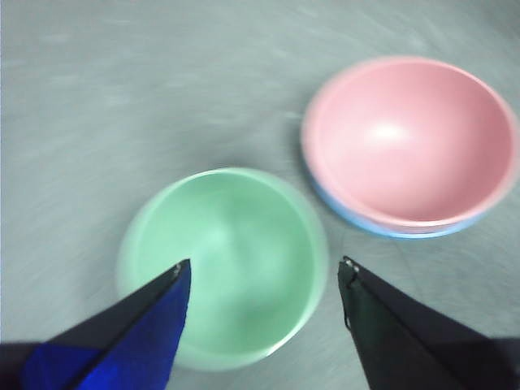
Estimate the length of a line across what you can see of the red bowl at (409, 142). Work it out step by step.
True size ~ 15.7 cm
Edges: (410, 57), (410, 238)
Size in the image = 238 - 57 = 181 px
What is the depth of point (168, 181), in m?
0.40
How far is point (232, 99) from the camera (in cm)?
42.8
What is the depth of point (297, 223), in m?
0.29
